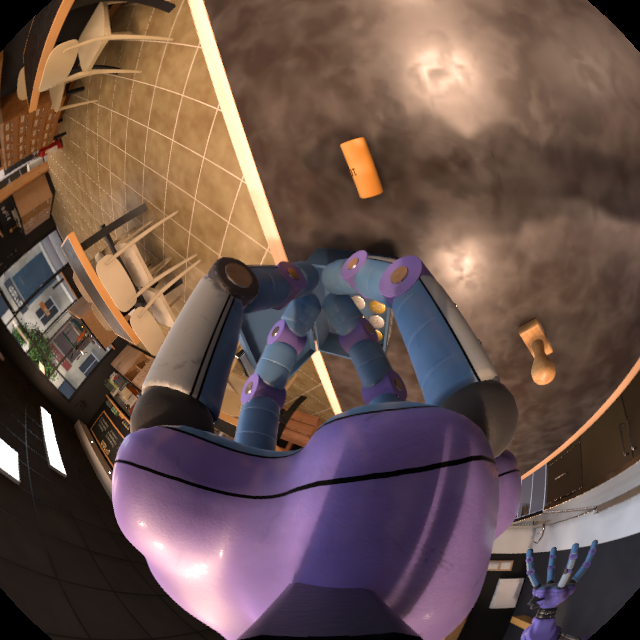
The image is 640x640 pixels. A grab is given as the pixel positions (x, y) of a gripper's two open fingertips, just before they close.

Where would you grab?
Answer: [[344, 171], [387, 161]]

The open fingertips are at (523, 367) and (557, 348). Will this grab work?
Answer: Yes

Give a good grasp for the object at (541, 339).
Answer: [[523, 368], [559, 351]]

